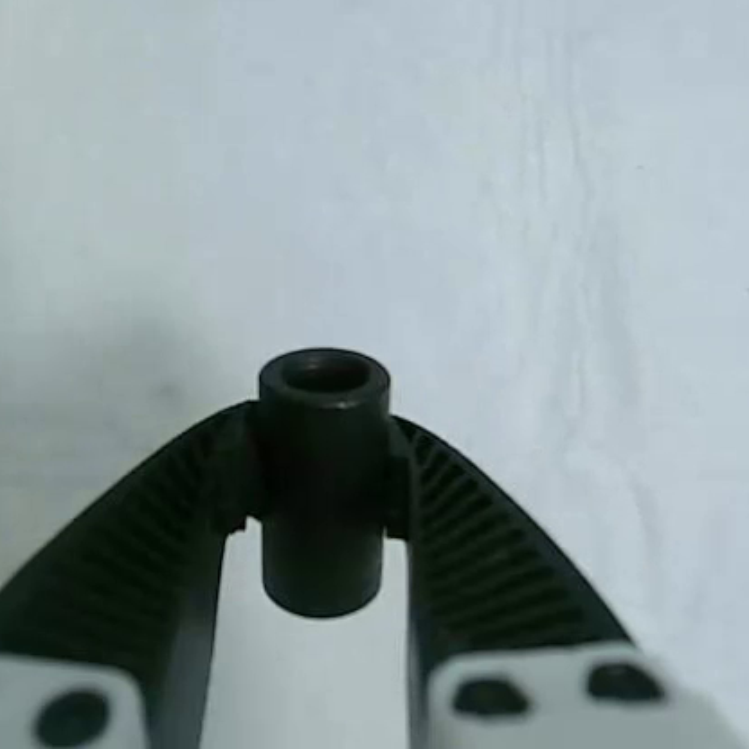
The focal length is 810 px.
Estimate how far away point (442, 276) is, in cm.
19.3
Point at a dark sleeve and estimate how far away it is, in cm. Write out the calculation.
Pixel: (326, 488)
Edges: (325, 348), (336, 616)
Size in the image = √((336 − 325)² + (616 − 348)²) = 268 px
True size ≈ 4.4 cm
Distance = focal length × true size / size in the image = 810 × 4.4 / 268 = 13.3 cm
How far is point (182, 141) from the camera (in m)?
0.20
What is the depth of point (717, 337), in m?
0.19
